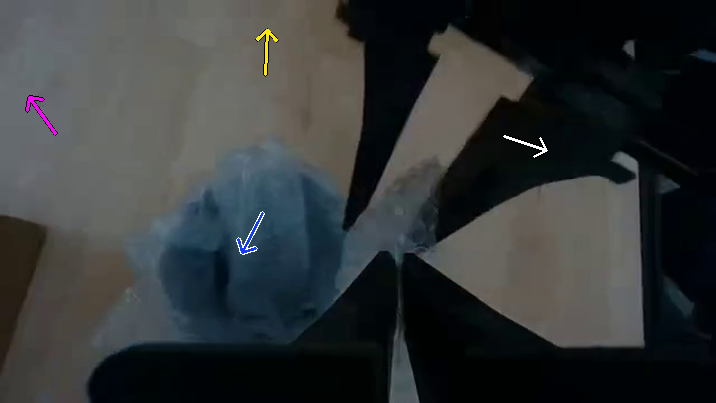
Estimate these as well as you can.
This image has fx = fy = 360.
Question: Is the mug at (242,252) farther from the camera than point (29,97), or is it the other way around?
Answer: point (29,97)

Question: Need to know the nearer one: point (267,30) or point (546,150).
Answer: point (546,150)

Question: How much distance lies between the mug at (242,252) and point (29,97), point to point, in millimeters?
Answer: 220

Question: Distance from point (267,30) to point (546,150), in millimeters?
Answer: 254

